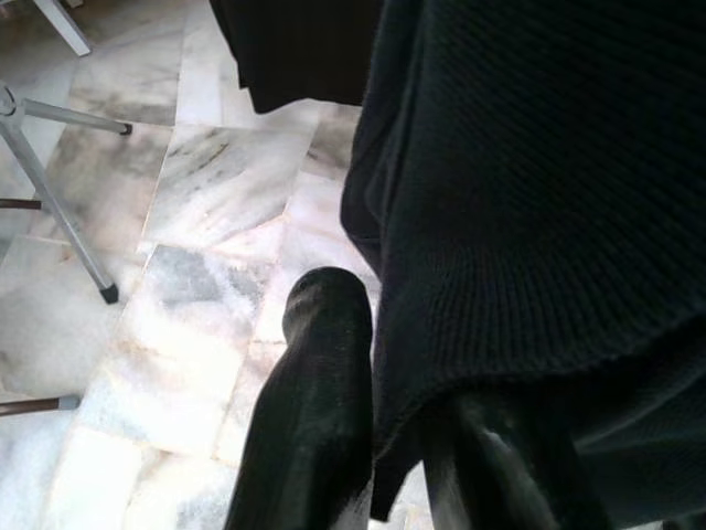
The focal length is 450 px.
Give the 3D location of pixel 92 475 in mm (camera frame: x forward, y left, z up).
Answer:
(741, 438, -343)

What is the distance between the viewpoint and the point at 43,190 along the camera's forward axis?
0.773 m

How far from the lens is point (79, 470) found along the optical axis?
746 mm

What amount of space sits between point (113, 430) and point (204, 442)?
0.170 metres

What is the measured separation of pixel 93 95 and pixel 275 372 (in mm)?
1335

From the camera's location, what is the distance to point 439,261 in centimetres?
7.4

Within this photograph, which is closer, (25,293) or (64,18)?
(25,293)

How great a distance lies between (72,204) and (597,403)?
1.147 m

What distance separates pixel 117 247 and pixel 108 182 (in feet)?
0.591

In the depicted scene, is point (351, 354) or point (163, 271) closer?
point (351, 354)

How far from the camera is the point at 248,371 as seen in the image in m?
0.775

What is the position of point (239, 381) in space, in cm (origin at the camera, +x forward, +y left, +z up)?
(77.0, 20.0, -19.5)

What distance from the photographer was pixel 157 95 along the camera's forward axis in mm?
1101

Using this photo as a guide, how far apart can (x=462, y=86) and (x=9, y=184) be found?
51.07 inches

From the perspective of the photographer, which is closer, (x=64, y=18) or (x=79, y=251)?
(x=79, y=251)

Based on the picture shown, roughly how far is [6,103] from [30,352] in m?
0.449

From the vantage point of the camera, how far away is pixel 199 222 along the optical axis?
917 millimetres

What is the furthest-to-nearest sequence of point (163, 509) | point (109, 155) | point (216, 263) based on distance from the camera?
point (109, 155)
point (216, 263)
point (163, 509)

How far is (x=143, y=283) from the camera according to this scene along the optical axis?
2.872 feet

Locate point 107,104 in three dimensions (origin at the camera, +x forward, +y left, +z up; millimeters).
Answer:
(1113, 622, 408)

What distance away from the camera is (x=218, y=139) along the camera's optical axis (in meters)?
1.006

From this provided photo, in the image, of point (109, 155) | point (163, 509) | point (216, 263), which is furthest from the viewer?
point (109, 155)

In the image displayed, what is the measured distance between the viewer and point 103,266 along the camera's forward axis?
33.33 inches
